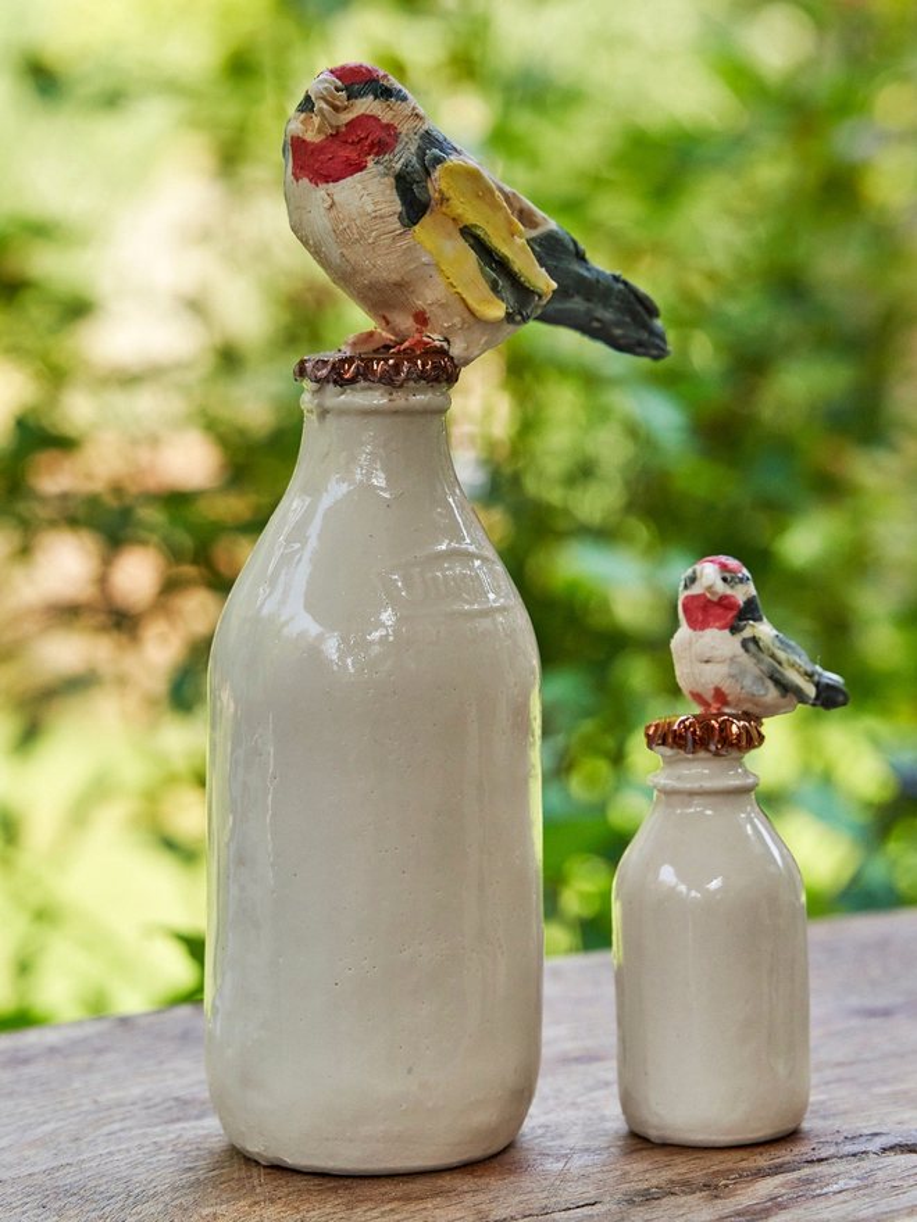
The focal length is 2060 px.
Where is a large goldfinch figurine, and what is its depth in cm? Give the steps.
Pixel: (436, 231)
Edges: (286, 128), (659, 358)
Apparent size = √((659 − 286)² + (358 − 128)²) = 438 px
True size ≈ 11.2 cm
Distance from the camera = focal length × true size / apparent size = 2060 × 11.2 / 438 = 52.7 cm
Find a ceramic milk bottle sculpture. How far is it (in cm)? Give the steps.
Pixel: (374, 803)
Edges: (368, 1169), (379, 358)
Apparent size = √((379 − 368)² + (1169 − 358)²) = 811 px
True size ≈ 20.2 cm
Distance from the camera = focal length × true size / apparent size = 2060 × 20.2 / 811 = 51.3 cm
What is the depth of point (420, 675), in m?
0.51
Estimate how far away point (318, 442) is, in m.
0.53
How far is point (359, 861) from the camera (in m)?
0.50
